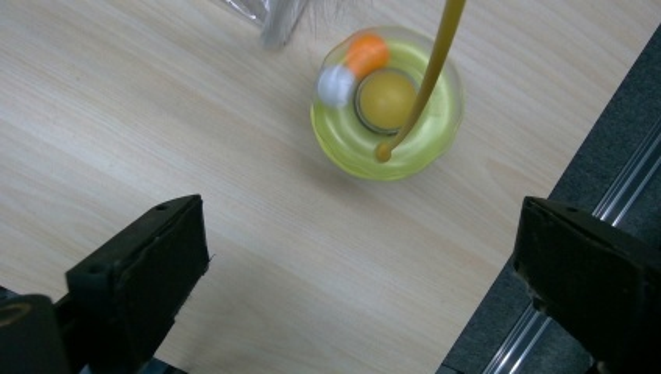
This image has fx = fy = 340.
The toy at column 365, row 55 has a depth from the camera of 18.8 cm.
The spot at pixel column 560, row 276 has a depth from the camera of 7.7 cm.
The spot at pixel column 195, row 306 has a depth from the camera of 25.2 cm.
